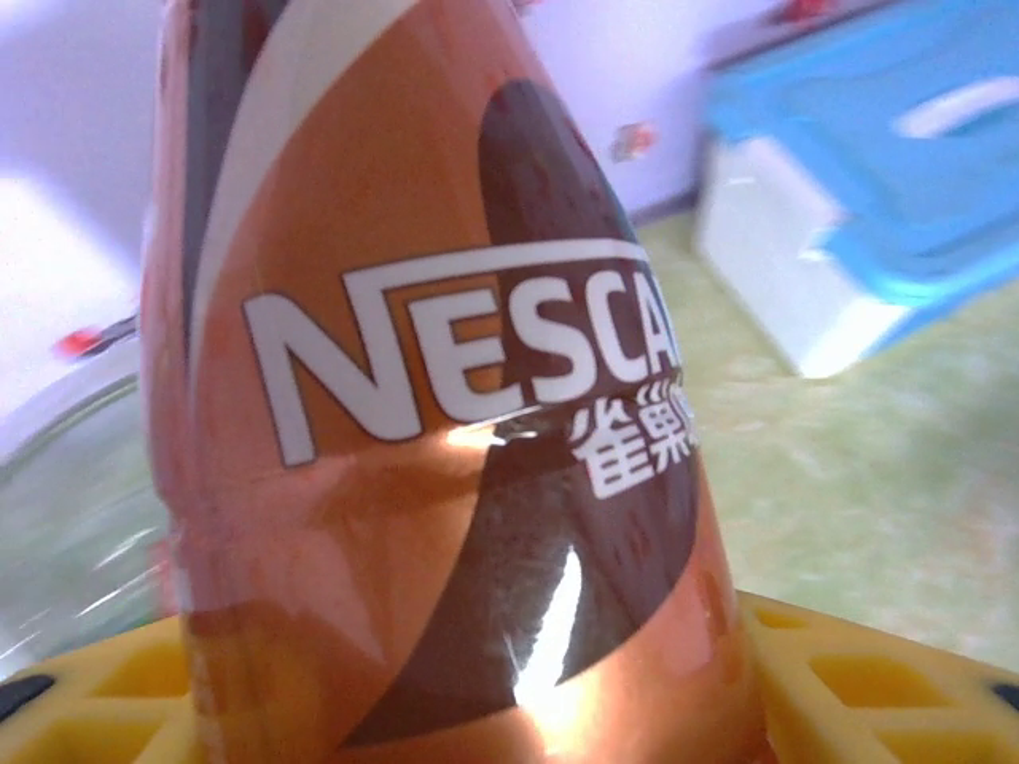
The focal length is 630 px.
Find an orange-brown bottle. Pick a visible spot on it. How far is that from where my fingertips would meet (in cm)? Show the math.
Where the fingertips would meet: pixel (516, 577), depth: about 9.5 cm
Orange-brown bottle: pixel (430, 478), depth: about 5.8 cm
Ahead = object depth - fingertip depth = 5.8 - 9.5 = -3.7 cm
Right of the fingertips: about -0.8 cm
Down from the fingertips: about -2.1 cm
Straight-line distance = sqrt(ahead^2 + right^2 + down^2) = sqrt((-3.7)^2 + (-0.8)^2 + (-2.1)^2) = 4.3 cm
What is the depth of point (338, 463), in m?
0.06
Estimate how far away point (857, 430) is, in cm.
54.0
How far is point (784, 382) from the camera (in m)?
0.56
